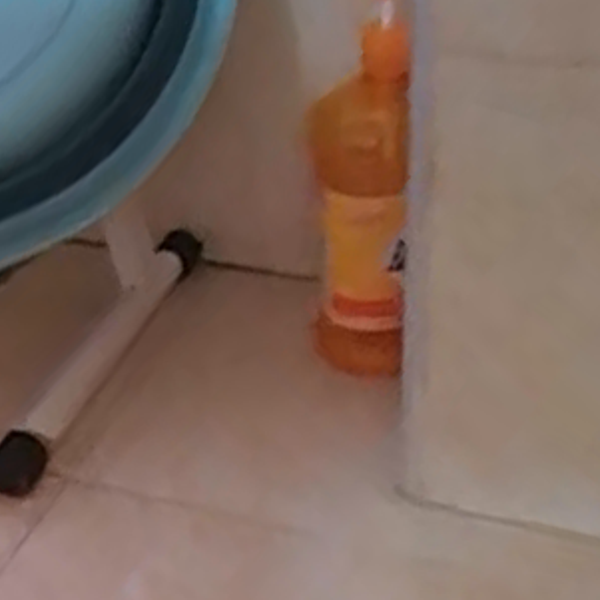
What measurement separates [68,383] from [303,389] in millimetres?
167

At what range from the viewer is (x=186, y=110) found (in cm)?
75.3

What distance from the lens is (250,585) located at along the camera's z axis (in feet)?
2.317

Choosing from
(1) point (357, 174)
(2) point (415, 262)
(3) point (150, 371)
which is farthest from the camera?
(3) point (150, 371)

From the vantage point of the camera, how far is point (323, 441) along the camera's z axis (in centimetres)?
81.8

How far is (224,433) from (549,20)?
366 millimetres

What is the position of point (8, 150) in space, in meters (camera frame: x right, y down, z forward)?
(-0.171, -0.088, 0.718)

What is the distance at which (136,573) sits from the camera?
0.718 m

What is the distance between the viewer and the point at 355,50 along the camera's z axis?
806mm

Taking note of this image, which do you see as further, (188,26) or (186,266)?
(186,266)

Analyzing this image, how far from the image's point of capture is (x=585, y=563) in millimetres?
710

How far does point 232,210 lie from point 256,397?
163 mm

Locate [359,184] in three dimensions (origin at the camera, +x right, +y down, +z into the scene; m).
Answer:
(0.038, -0.074, 0.796)

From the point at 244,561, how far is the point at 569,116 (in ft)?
1.022

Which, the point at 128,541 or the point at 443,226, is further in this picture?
the point at 128,541

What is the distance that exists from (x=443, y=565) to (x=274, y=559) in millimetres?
95

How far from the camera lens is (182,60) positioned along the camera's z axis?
722 millimetres

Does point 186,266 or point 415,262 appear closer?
point 415,262

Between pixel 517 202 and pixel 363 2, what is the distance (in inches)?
8.29

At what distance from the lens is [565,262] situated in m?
0.656

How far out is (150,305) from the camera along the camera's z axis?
0.926 m

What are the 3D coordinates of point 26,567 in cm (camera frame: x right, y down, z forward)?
(-15.7, 15.3, 71.3)

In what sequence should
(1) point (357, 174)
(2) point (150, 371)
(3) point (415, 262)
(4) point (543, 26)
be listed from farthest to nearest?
(2) point (150, 371) > (1) point (357, 174) > (3) point (415, 262) > (4) point (543, 26)
